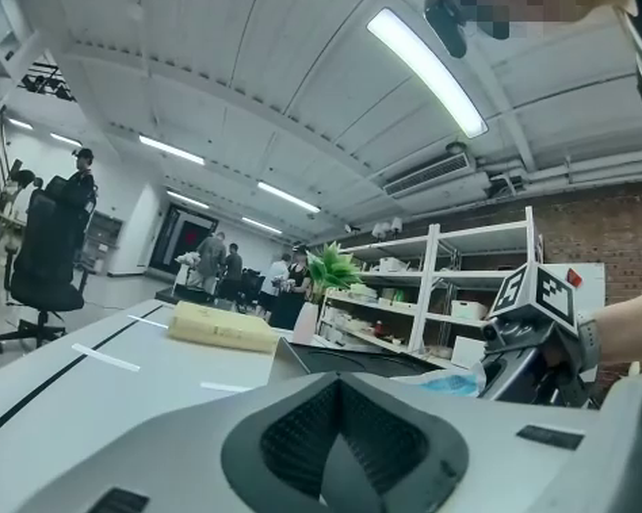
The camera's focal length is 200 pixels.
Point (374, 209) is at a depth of 4.22 m.
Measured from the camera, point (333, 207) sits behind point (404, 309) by 2.53 m.
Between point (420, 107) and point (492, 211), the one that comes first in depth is point (420, 107).
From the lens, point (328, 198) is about 4.37 m away.
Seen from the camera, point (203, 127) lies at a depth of 2.92 m.
